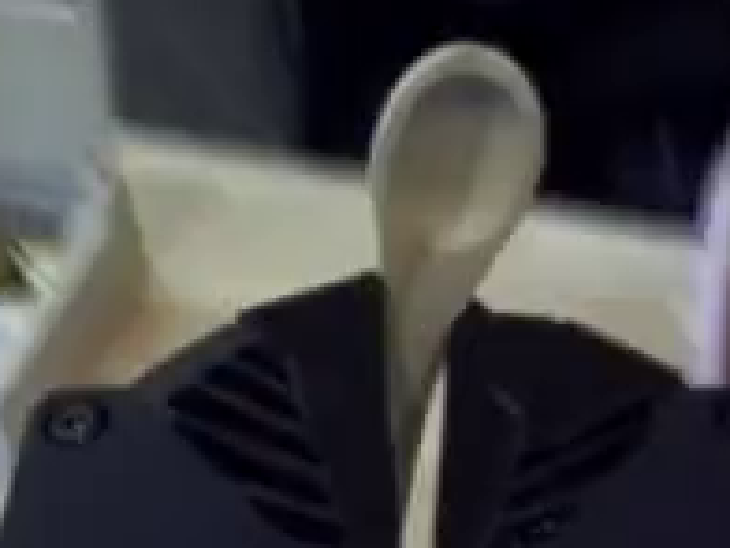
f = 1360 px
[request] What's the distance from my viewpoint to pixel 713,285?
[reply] The depth is 40.4 centimetres.
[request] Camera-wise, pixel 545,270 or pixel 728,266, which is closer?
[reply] Pixel 728,266 is in front.
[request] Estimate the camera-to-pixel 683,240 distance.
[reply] Roughly 56.9 centimetres.
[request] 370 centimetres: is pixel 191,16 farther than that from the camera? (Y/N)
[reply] N
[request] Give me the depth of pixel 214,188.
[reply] It's roughly 61.3 centimetres from the lens.
